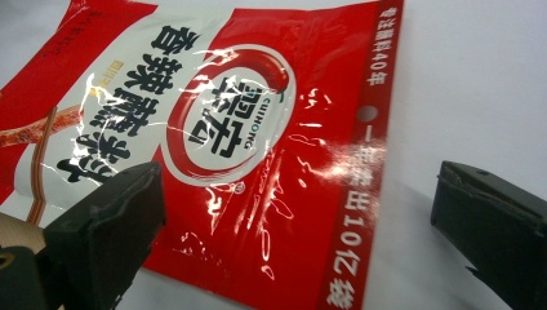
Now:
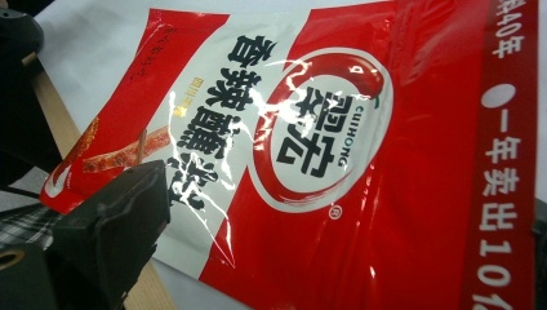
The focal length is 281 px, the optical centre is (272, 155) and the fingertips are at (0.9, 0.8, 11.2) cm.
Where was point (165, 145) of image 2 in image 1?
[77, 123]
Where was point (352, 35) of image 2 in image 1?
[268, 35]
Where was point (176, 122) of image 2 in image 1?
[91, 101]
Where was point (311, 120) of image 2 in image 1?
[224, 106]
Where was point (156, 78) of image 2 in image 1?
[73, 57]
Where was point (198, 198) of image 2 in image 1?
[107, 174]
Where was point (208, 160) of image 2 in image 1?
[121, 138]
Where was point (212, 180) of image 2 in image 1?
[123, 157]
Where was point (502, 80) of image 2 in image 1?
[370, 103]
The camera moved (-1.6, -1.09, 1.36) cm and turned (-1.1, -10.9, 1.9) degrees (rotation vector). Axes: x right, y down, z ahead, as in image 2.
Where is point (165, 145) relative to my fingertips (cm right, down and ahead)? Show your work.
Same point in image 1: (77, 123)
Lens distortion: small
Corrected for the turn = (77, 123) rotated by (1.1, 10.9, -1.9) degrees = (147, 126)
Disparity in y = 126 - 145 = -19 px
Pixels from centre = 126 - 155 = -29 px
Depth = (focal length * move down - pixels from centre * move ahead) / disparity = (281 * (-1.09) - (-29) * 1.36) / (-19) = (-306.29 - (-39.44)) / (-19) = -266.85 / (-19) = 14.0 cm
Right of the camera = (x - centre x) * depth / focal length = (165 - 272) * 14.0 / 281 = -5.3 cm
Down from the camera = (y - centre y) * depth / focal length = (145 - 155) * 14.0 / 281 = -0.5 cm
From the fingertips = (right, down, depth) - fingertips = (-5.3, -0.5, 14.0) - (0.9, 0.8, 11.2) = (-6.2, -1.3, 2.8) cm
Would closing now pinch that exact spot? no
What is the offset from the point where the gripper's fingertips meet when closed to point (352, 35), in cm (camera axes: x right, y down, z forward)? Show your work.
Same point in image 1: (268, 35)
Lens distortion: small
Corrected for the turn = (268, 35) rotated by (1.1, 10.9, -1.9) degrees = (318, 26)
Disparity in x = 318 - 352 = -34 px
Pixels from centre = 318 - 272 = 46 px
Depth = (focal length * move right - pixels from centre * move ahead) / disparity = (281 * (-1.6) - 46 * 1.36) / (-34) = (-449.6 - 62.56) / (-34) = -512.16 / (-34) = 15.1 cm
Right of the camera = (x - centre x) * depth / focal length = (352 - 272) * 15.1 / 281 = 4.3 cm
Down from the camera = (y - centre y) * depth / focal length = (35 - 155) * 15.1 / 281 = -6.4 cm
From the fingertips = (right, down, depth) - fingertips = (4.3, -6.4, 15.1) - (0.9, 0.8, 11.2) = (3.4, -7.2, 3.9) cm
Would closing now pinch that exact spot? no
